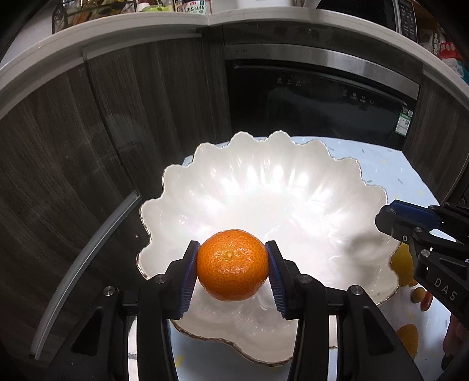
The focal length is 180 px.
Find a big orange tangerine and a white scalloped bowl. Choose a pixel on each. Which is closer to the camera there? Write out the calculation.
Big orange tangerine: pixel (232, 259), depth: about 9.1 cm
White scalloped bowl: pixel (279, 189), depth: about 26.0 cm
Compare the depths: 9.1 < 26.0
Closer to the camera: big orange tangerine
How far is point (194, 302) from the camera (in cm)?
13.4
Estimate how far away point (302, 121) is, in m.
0.481
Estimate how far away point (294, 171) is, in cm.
26.5
